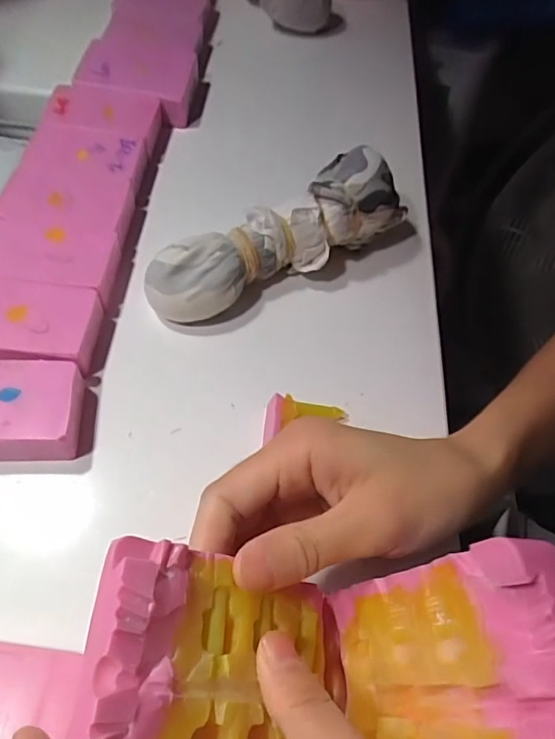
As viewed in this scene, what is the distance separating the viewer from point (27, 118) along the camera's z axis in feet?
1.39

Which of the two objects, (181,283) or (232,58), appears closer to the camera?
(181,283)

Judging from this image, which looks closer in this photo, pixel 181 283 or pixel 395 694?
pixel 395 694

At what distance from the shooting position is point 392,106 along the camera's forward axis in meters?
0.60

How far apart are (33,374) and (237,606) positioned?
0.506 ft

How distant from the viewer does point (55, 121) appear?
14.49 inches

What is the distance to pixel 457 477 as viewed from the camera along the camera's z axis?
0.18m

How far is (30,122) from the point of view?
422 mm

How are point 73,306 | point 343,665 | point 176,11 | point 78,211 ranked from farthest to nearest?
1. point 176,11
2. point 78,211
3. point 73,306
4. point 343,665

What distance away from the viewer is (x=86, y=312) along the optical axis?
0.27 metres

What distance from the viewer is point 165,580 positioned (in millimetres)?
137

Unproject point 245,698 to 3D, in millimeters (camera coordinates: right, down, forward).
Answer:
(-10, 99, 137)

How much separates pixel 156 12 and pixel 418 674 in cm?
49.6

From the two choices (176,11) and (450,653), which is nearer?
(450,653)

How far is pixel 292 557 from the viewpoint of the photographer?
15.9cm

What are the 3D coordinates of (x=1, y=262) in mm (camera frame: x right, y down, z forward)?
(-145, -51, 286)

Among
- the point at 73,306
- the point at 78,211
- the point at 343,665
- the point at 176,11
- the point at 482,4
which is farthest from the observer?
the point at 482,4

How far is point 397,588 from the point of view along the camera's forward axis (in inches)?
6.32

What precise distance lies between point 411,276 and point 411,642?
0.23 metres

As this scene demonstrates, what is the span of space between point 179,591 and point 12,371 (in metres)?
0.15

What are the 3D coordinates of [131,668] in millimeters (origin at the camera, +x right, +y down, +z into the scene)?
(-38, 78, 120)

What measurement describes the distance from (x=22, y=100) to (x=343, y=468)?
1.295 ft

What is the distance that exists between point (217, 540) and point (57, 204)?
23.7 centimetres
